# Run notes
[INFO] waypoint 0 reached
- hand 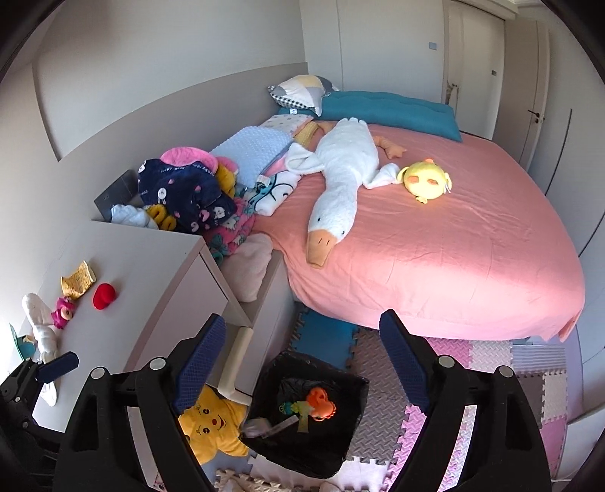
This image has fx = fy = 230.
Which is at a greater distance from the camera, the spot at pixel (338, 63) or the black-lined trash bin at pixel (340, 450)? spot at pixel (338, 63)
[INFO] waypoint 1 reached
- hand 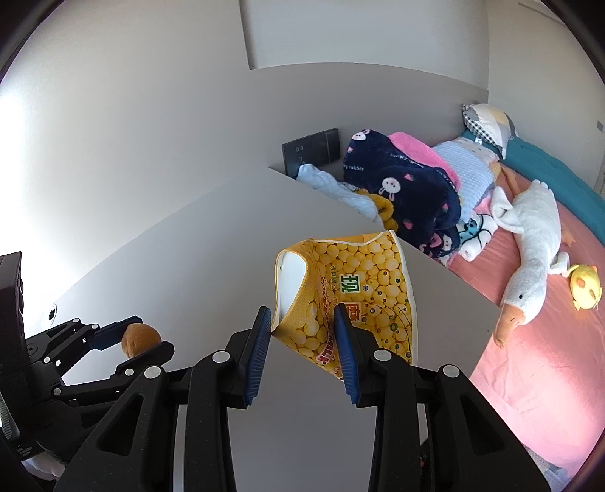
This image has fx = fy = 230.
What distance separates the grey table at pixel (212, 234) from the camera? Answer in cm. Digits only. 33.1
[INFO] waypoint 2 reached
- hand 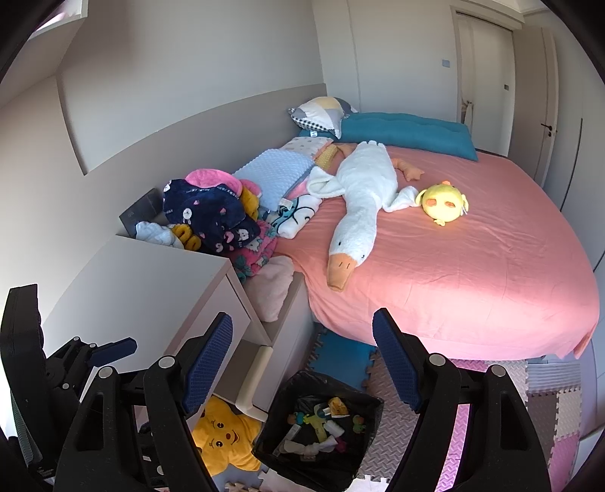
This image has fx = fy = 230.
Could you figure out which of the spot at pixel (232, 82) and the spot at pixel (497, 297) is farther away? spot at pixel (232, 82)
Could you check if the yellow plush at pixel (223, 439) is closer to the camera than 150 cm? yes
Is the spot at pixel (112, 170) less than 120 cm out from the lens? yes
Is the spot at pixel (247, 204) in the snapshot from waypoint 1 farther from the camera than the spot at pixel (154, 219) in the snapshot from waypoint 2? no
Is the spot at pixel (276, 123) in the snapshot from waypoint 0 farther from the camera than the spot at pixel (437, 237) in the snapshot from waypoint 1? yes
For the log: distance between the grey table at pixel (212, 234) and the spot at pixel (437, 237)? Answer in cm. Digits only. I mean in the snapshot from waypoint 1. 42.7
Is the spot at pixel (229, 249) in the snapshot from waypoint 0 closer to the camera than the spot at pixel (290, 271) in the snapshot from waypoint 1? no
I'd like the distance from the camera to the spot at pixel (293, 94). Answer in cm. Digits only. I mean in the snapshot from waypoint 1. 40.1
